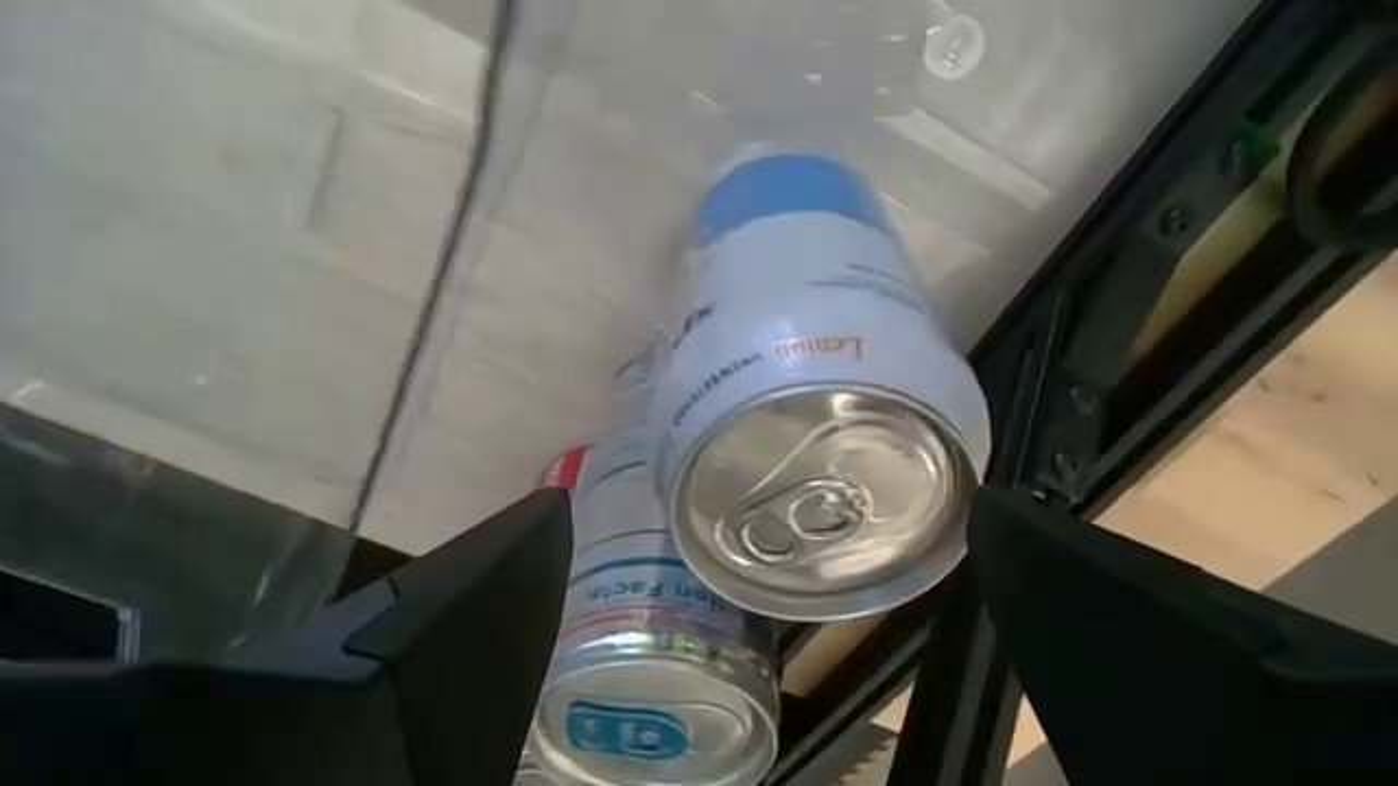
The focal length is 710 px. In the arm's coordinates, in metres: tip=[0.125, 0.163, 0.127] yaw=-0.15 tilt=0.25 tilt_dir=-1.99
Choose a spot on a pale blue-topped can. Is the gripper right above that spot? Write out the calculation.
Pale blue-topped can: at (820, 426)
Where the gripper would land: (780, 460)
Error right in the picture ≈ 0.007 m
Error up in the picture ≈ 0.006 m
Picture right, in the arm's axes = (cos(yaw), sin(yaw)) = (cos(-0.15), sin(-0.15)) = (0.989, -0.149)
Picture up, in the arm's axes = (-sin(yaw), cos(yaw)) = (0.149, 0.989)
Move = error right × picture right + error up × picture up = 0.007 × (0.989, -0.149) + 0.006 × (0.149, 0.989) = (0.008, 0.005) m
New position = tip + move = (0.125, 0.163) + (0.008, 0.005) = (0.133, 0.168) m
Distance to move = √(0.008² + 0.005²) = 0.009 m
Lined up (within 0.02 m)? 0.009 < 0.02, so yes
